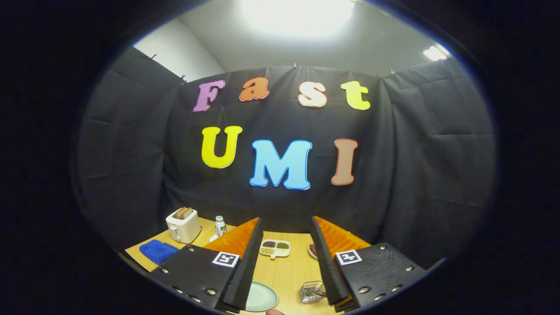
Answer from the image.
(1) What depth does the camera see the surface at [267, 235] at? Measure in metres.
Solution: about 0.823 m
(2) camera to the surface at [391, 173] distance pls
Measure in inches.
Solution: about 26.8 in
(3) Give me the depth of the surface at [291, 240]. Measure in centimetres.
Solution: about 76.5 cm
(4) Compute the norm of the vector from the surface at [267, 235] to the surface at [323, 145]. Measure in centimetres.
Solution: about 73.2 cm
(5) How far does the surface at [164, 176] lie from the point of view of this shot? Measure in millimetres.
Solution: about 1020 mm
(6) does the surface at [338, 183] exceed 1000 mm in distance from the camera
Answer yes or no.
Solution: no
